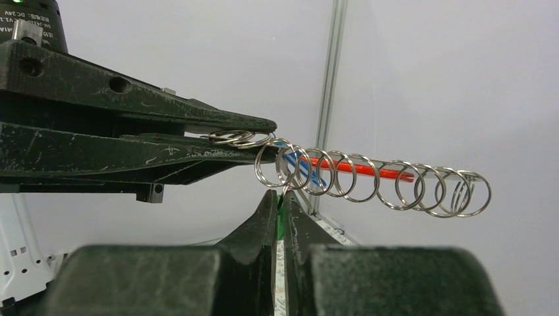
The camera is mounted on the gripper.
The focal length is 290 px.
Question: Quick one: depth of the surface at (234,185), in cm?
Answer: The surface at (234,185) sits about 90.7 cm away.

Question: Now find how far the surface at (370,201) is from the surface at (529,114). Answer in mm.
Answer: Around 445 mm.

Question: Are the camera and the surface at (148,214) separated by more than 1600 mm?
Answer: Nope

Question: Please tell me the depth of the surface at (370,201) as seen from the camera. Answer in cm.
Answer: Approximately 86.3 cm.

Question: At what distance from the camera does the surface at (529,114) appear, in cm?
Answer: The depth is 51.7 cm.

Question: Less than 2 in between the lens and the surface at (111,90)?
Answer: Nope

